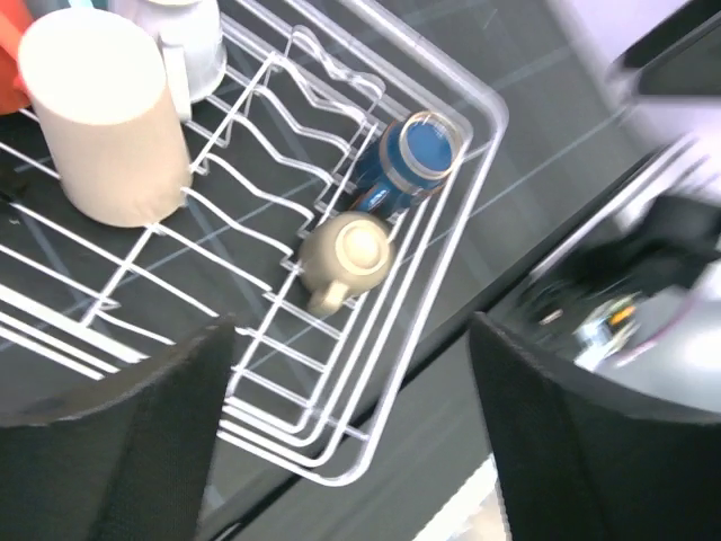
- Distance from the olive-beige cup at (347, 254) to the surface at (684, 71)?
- 8.4 in
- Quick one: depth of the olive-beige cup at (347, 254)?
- 12.5 in
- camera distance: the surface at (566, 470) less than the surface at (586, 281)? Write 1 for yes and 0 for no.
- 1
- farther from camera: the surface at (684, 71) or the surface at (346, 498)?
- the surface at (346, 498)
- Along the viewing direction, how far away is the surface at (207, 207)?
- 14.4 in
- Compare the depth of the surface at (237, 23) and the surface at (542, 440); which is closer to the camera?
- the surface at (542, 440)
